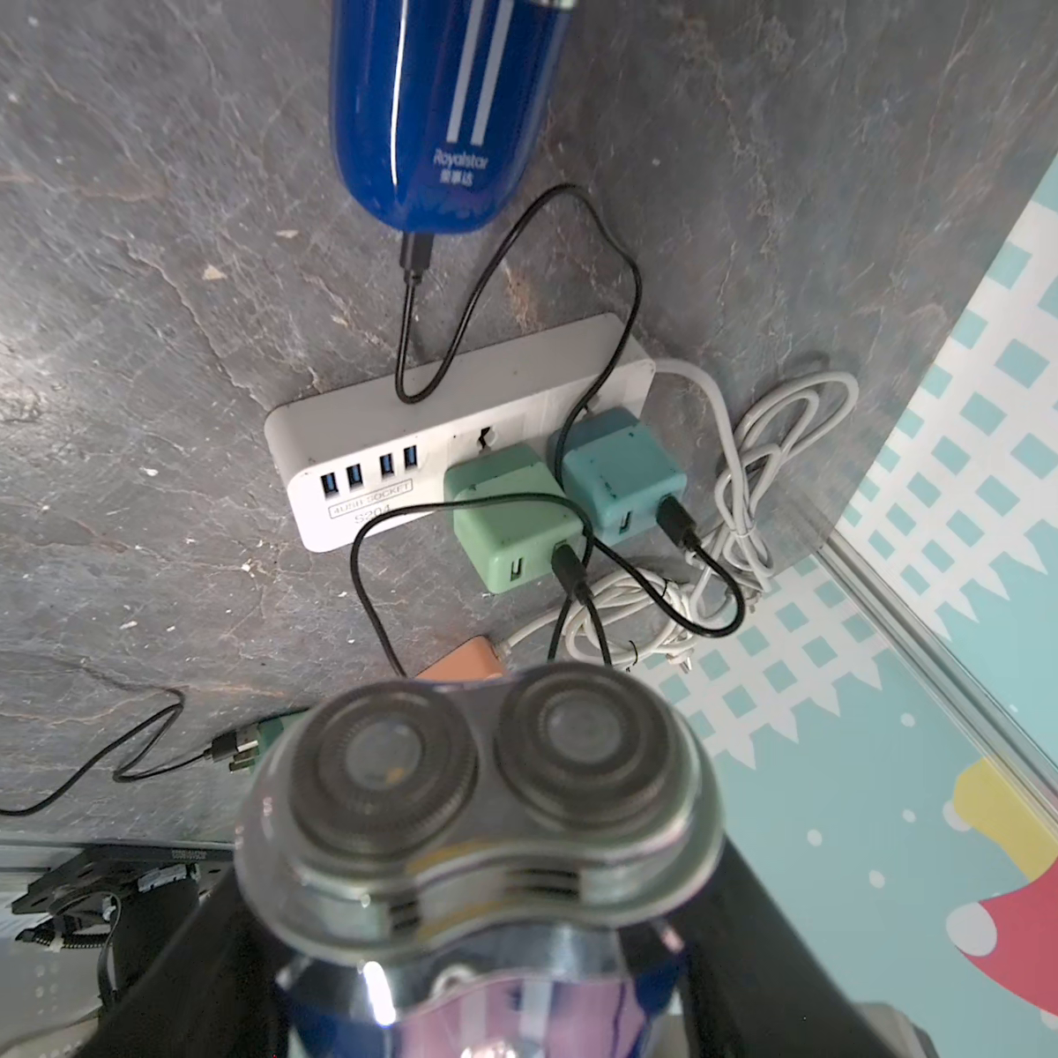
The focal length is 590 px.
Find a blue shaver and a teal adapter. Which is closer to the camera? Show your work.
Blue shaver: pixel (442, 68), depth ~ 13.1 cm
Teal adapter: pixel (624, 475), depth ~ 23.4 cm
Comparison: 13.1 < 23.4
Closer to the camera: blue shaver
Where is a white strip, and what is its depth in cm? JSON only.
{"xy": [477, 141], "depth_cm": 14.6}
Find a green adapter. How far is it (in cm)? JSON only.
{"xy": [506, 534], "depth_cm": 21.7}
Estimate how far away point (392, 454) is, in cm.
21.6
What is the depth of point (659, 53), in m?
0.186
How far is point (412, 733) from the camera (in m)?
0.066
